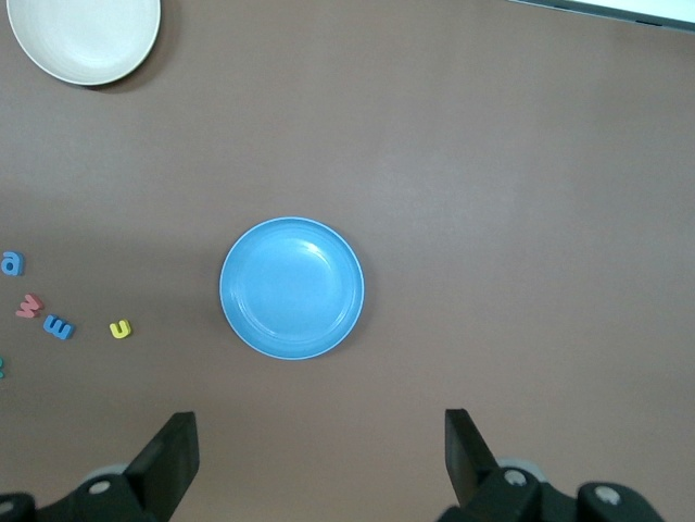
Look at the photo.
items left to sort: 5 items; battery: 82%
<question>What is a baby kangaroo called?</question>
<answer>A joey</answer>
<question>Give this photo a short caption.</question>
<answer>Blue plate and scattered toy letters</answer>
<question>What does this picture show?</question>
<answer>It shows a blue plate, part of a white dish and some small colourful letters on a brownish-grey surface, with dark gripper fingers at the bottom.</answer>
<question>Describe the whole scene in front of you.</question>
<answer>A round blue plate sits near the middle of a plain brownish-grey surface, with part of a white dish at the top left. A few small colourful letters are scattered along the left side. The two dark fingers of my gripper reach in from the bottom edge.</answer>
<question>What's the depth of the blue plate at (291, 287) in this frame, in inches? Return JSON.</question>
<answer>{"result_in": 23.4}</answer>
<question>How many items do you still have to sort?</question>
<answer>I have 5 items left to sort.</answer>
